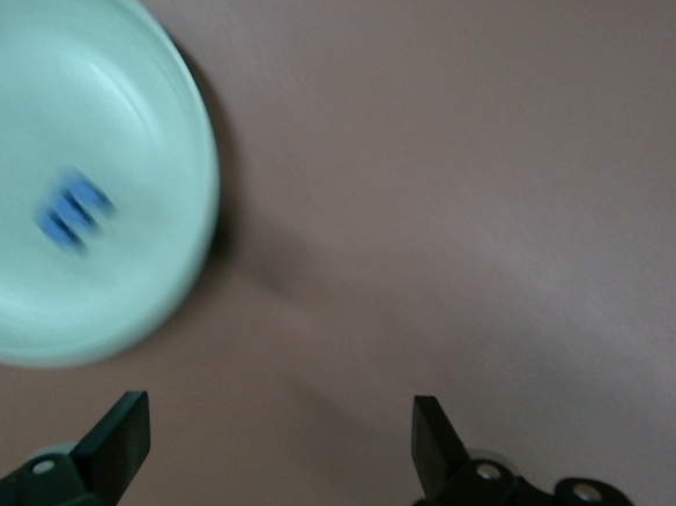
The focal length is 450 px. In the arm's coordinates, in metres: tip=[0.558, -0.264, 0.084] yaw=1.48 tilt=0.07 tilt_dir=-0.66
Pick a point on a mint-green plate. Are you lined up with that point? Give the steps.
Mint-green plate: pixel (60, 77)
Where the gripper would land: (297, 334)
Gap right in the picture ≈ -0.121 m
Gap up in the picture ≈ 0.142 m
Picture right, in the arm's axes = (cos(yaw), sin(yaw)) = (cos(1.48), sin(1.48)) = (0.091, 0.996)
Picture up, in the arm's axes = (-sin(yaw), cos(yaw)) = (-0.996, 0.091)
Move = gap right × picture right + gap up × picture up = -0.121 × (0.091, 0.996) + 0.142 × (-0.996, 0.091) = (-0.152, -0.108) m
Goal = tip + move = (0.558, -0.264) + (-0.152, -0.108) = (0.406, -0.372) m
Distance to move = √((-0.152)² + (-0.108)²) = 0.186 m
Lined up (within 0.02 m)? 0.186 ≥ 0.02, so no
